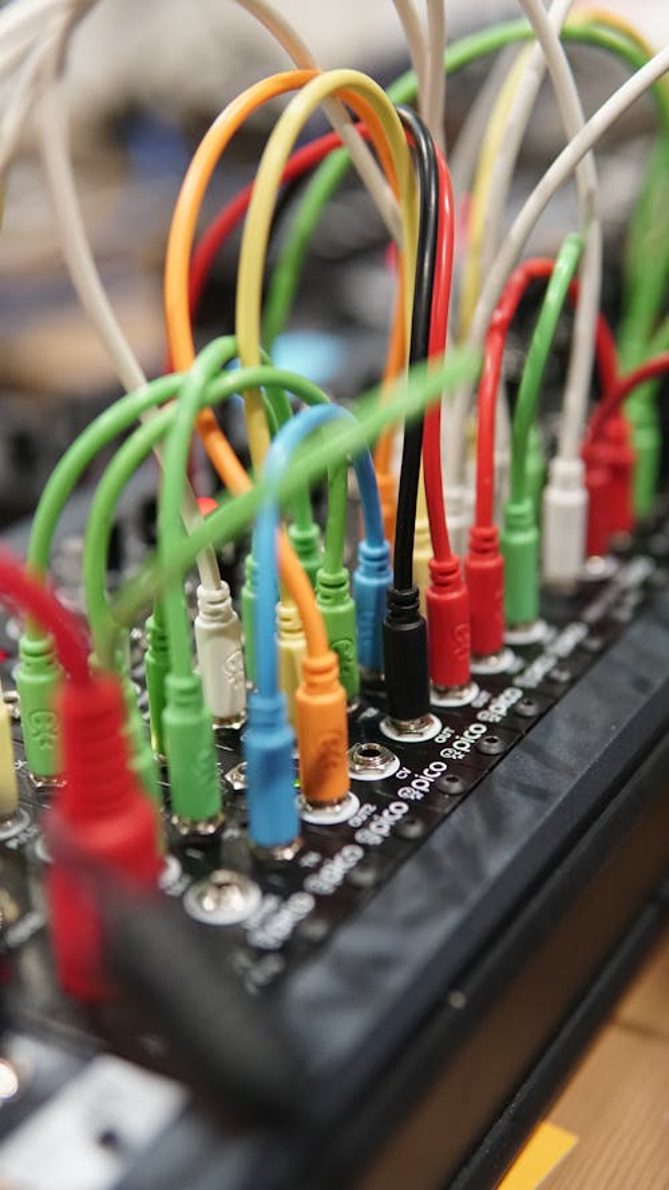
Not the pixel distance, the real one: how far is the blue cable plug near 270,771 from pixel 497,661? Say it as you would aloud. Three inches
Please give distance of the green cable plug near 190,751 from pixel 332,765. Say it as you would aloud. One inch
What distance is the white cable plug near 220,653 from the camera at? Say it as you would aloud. Thirteen inches
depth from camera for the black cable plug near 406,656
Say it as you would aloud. Thirteen inches
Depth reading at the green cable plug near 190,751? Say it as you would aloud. Twelve inches
